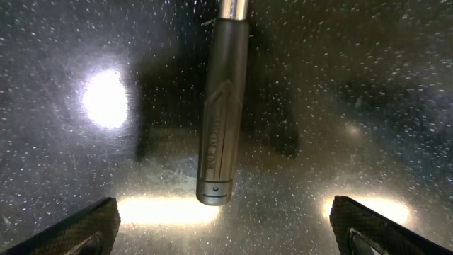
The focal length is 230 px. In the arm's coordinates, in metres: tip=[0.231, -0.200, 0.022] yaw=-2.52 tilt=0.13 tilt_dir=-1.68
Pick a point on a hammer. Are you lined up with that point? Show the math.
Hammer: at (220, 106)
Where the gripper would land: (225, 195)
Gap right in the picture ≈ -0.003 m
Gap up in the picture ≈ 0.041 m
Picture right, in the arm's axes = (cos(yaw), sin(yaw)) = (cos(-2.52), sin(-2.52)) = (-0.813, -0.582)
Picture up, in the arm's axes = (-sin(yaw), cos(yaw)) = (0.582, -0.813)
Move = gap right · picture right + gap up · picture up = -0.003 · (-0.813, -0.582) + 0.041 · (0.582, -0.813) = (0.026, -0.032) m
Target = tip + move = (0.231, -0.200) + (0.026, -0.032) = (0.257, -0.232) m
Length of the move = √(0.026² + (-0.032)²) = 0.041 m
Lined up (within 0.02 m)? 0.041 ≥ 0.02, so no
